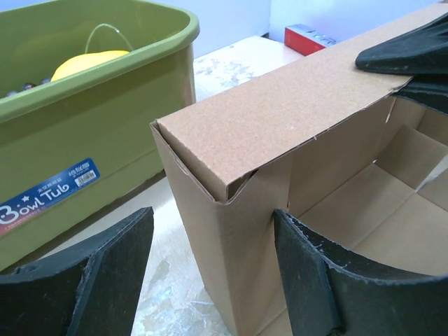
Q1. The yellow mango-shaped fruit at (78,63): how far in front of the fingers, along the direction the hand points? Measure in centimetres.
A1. Around 24.6 centimetres forward.

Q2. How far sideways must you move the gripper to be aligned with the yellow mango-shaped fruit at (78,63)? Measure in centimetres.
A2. Maybe 17.8 centimetres left.

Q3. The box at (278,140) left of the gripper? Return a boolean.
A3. false

